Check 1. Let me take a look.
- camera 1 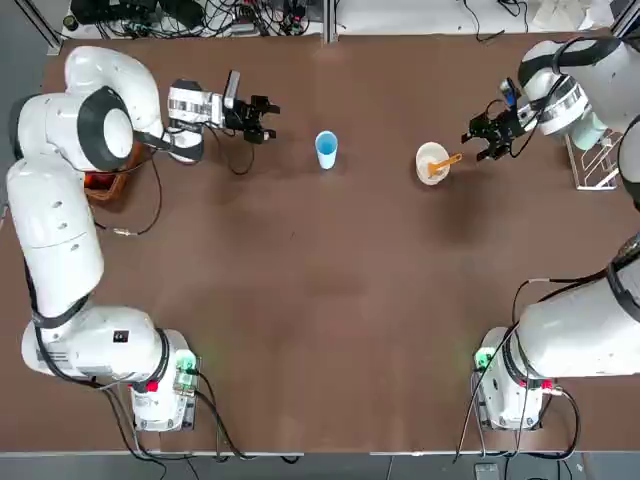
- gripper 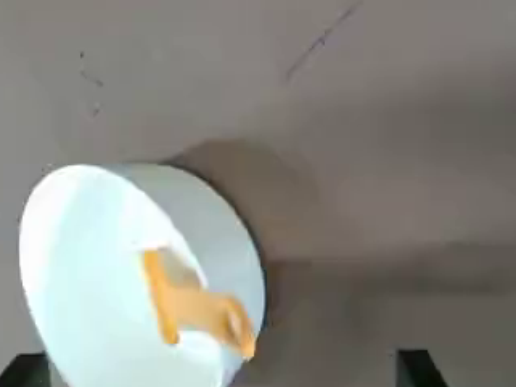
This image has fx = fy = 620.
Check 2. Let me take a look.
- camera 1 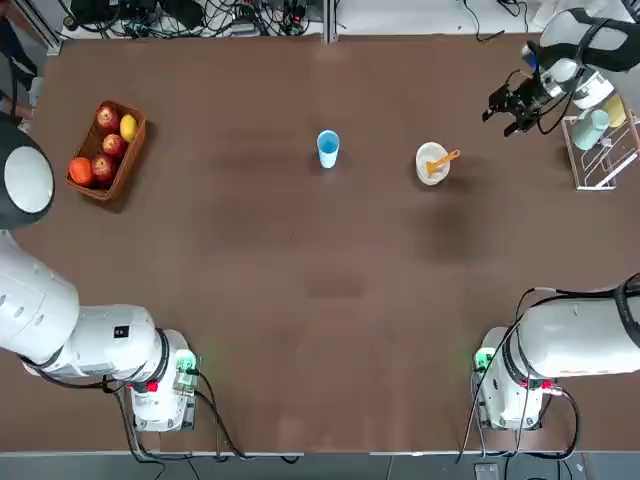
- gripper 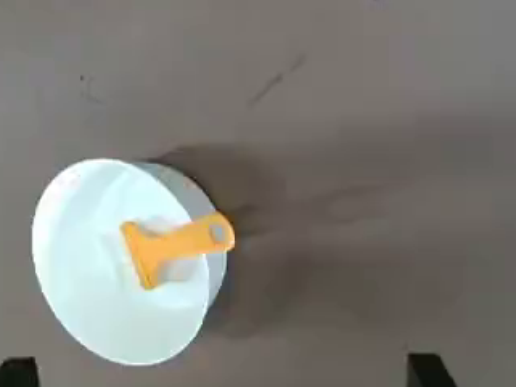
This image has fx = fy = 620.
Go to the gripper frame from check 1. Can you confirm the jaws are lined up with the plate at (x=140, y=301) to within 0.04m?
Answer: No
